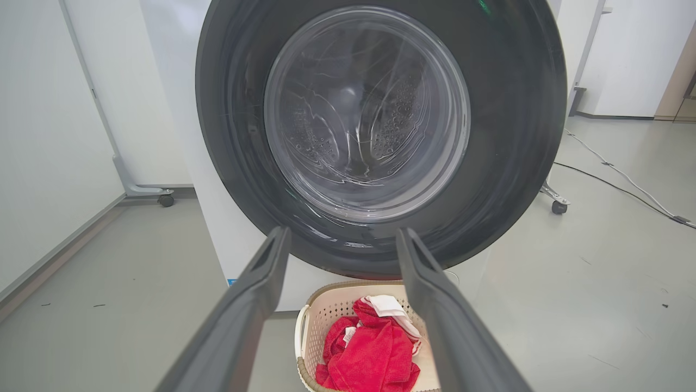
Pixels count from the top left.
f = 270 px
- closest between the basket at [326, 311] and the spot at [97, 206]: the basket at [326, 311]
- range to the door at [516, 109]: 30 cm
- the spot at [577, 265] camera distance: 77 cm
